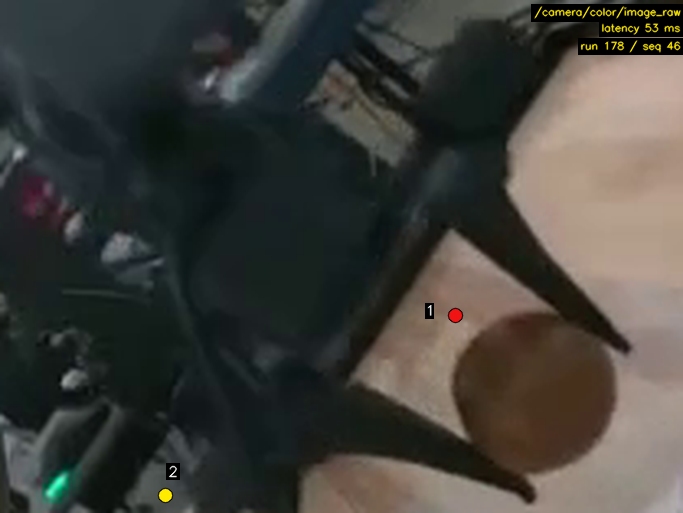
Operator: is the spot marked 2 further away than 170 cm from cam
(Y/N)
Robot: N
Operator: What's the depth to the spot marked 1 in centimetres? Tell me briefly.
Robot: Estimated at 67.3 cm.
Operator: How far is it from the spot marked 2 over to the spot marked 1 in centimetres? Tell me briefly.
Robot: Straight line: 56.2 cm.
